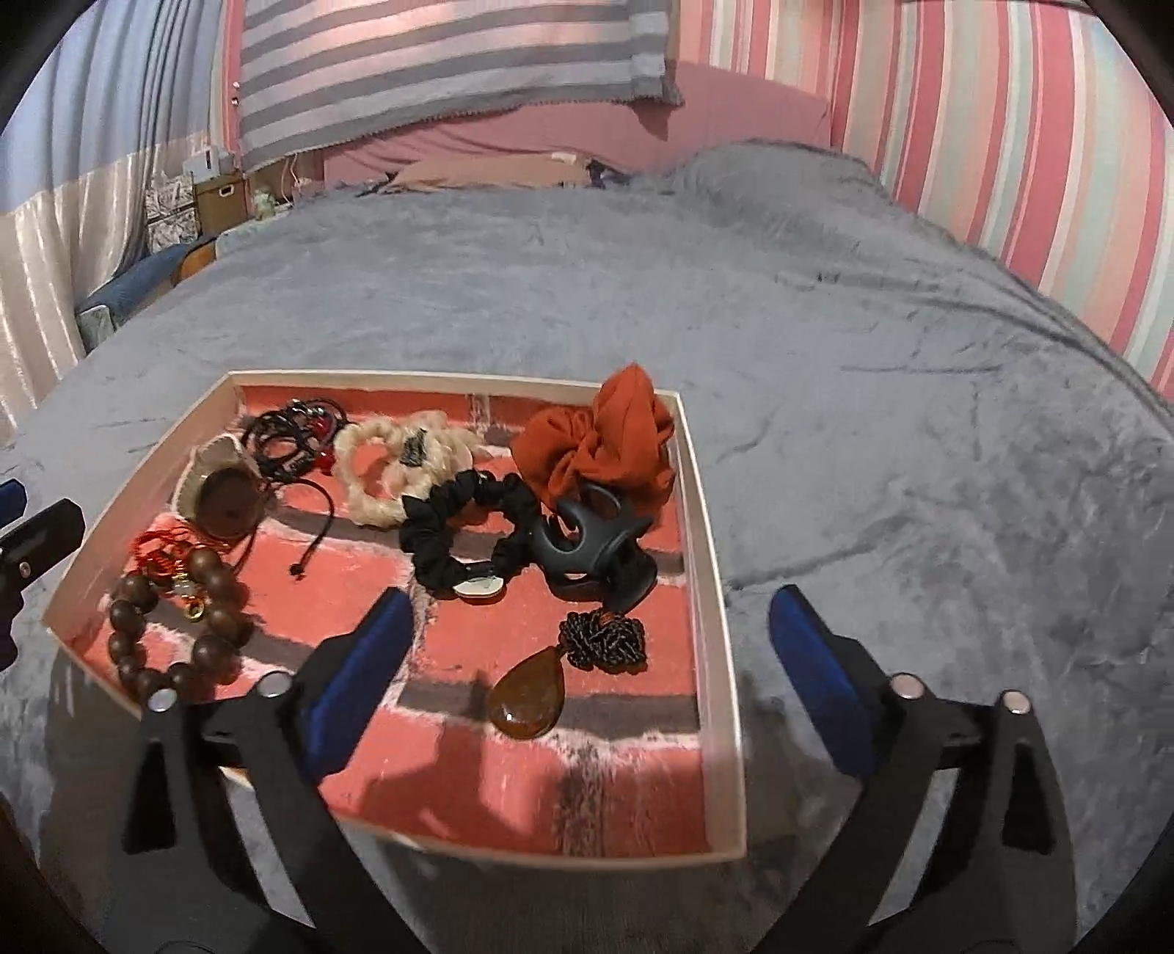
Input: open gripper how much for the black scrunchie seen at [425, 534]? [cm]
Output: About 6.5 centimetres, judging by the image.
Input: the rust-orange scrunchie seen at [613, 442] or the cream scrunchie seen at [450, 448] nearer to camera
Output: I'd say the rust-orange scrunchie.
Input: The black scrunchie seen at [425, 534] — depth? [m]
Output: 0.190 metres or so.
